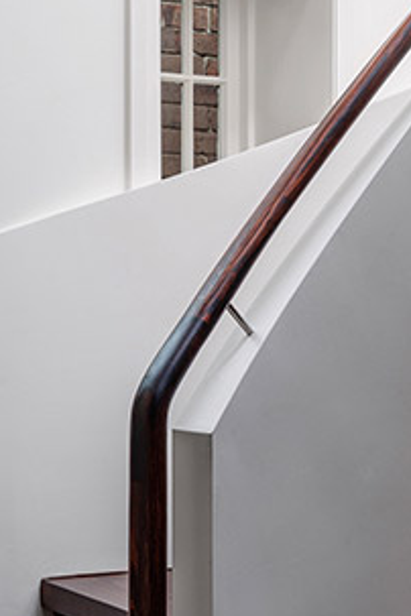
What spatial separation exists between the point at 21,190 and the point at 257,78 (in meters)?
1.29

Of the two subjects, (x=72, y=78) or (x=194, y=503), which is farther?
(x=72, y=78)

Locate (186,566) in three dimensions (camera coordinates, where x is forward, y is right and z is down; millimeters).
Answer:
(3378, -38, 505)

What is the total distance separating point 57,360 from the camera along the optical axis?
4638 millimetres

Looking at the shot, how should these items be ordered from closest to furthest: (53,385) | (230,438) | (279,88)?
(230,438) → (53,385) → (279,88)

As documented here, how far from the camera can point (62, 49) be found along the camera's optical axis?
466 cm

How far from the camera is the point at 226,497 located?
3.35 metres

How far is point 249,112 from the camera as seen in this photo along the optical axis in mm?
5591

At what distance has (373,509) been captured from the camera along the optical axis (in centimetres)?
357

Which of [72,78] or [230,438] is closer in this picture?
[230,438]

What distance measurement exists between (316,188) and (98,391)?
0.85 meters

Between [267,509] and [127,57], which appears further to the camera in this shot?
[127,57]

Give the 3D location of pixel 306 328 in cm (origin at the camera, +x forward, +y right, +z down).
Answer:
(346, 20, 4)

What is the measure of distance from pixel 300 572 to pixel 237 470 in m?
0.27

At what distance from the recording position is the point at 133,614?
335 centimetres

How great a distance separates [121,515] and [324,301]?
1.50 meters

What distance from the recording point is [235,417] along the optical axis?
3356 mm

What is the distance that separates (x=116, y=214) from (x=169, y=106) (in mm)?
823

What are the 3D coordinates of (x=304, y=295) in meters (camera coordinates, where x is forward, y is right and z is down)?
(3.46, 0.20, -0.03)

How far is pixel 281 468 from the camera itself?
3441 mm

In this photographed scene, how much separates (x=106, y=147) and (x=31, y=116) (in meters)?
0.26

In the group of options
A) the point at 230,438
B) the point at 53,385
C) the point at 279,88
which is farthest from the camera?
the point at 279,88

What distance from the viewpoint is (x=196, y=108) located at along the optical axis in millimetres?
5511
